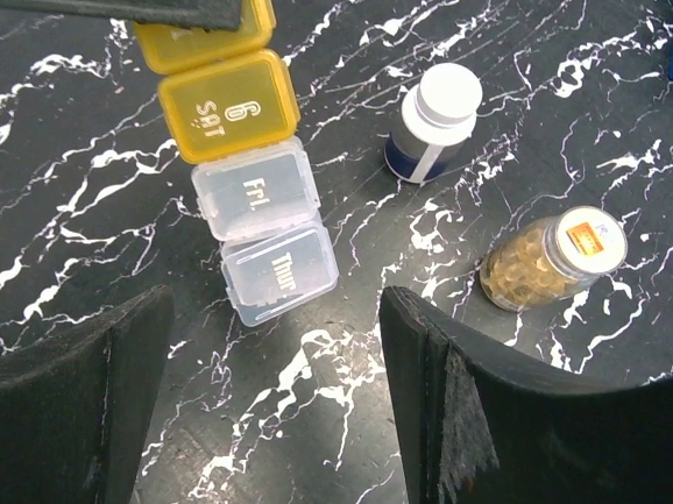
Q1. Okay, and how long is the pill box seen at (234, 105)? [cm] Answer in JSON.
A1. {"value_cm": 4.2}

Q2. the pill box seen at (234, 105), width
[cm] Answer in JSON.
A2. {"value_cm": 2.8}

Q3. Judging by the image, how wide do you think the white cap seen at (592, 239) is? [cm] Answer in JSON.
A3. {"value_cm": 3.8}

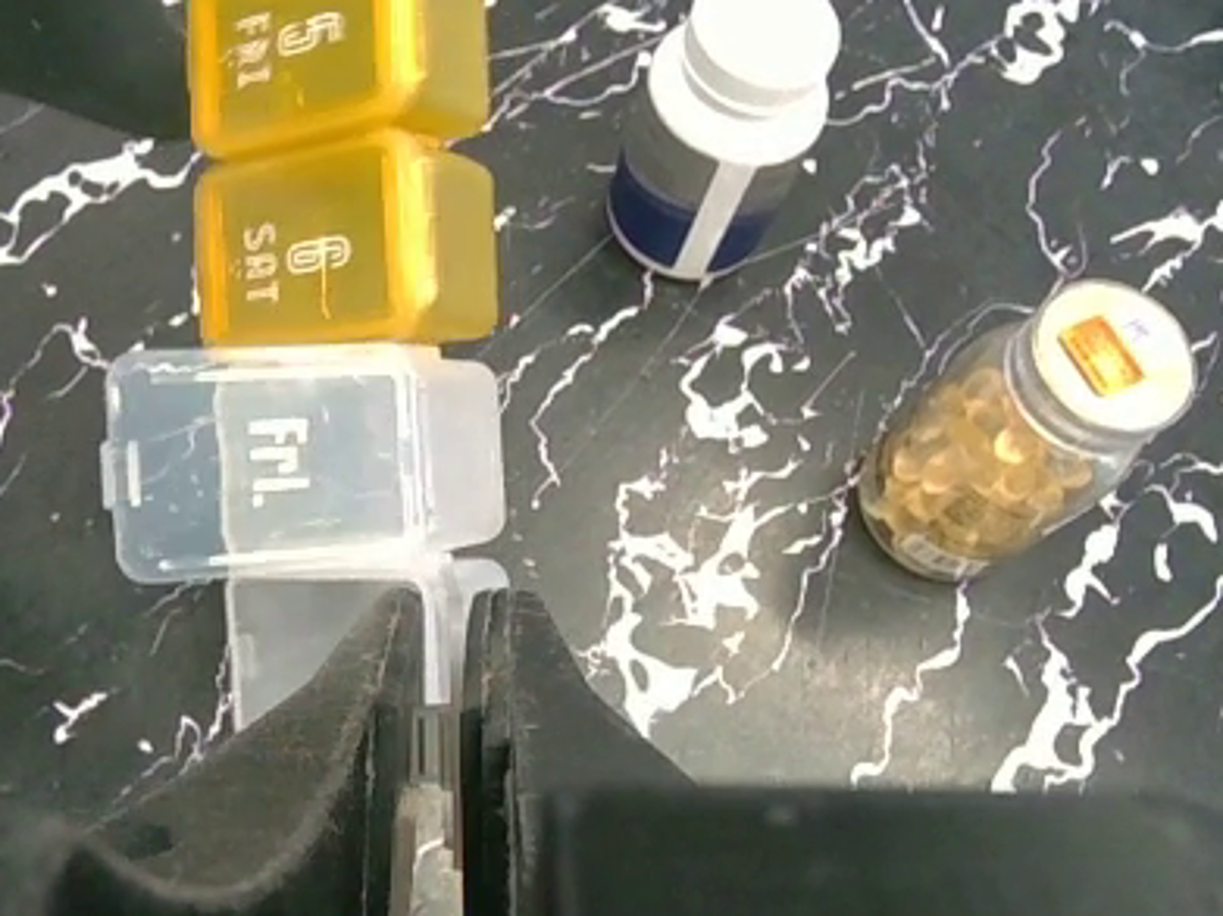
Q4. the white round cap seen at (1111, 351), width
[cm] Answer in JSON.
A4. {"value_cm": 3.8}

